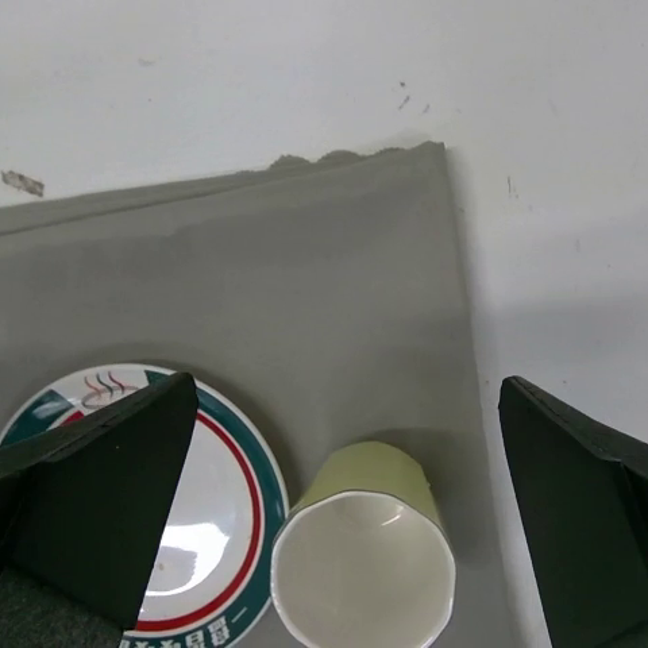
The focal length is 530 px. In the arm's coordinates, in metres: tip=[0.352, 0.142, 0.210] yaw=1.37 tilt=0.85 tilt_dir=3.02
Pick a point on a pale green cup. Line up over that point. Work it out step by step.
Pale green cup: pixel (365, 567)
Spot straight below the gripper: (385, 343)
Offset right in the picture ≈ -0.003 m
Offset up in the picture ≈ -0.099 m
Picture right, in the arm's axes = (cos(yaw), sin(yaw)) = (cos(1.37), sin(1.37)) = (0.199, 0.980)
Picture up, in the arm's axes = (-sin(yaw), cos(yaw)) = (-0.980, 0.199)
Move = offset right · picture right + offset up · picture up = -0.003 · (0.199, 0.980) + (-0.099) · (-0.980, 0.199) = (0.096, -0.023) m
New position = tip + move = (0.352, 0.142) + (0.096, -0.023) = (0.448, 0.119) m
Distance to move = √(0.096² + (-0.023)²) = 0.099 m
Lined up before the move (within 0.02 m)? 0.099 ≥ 0.02, so no
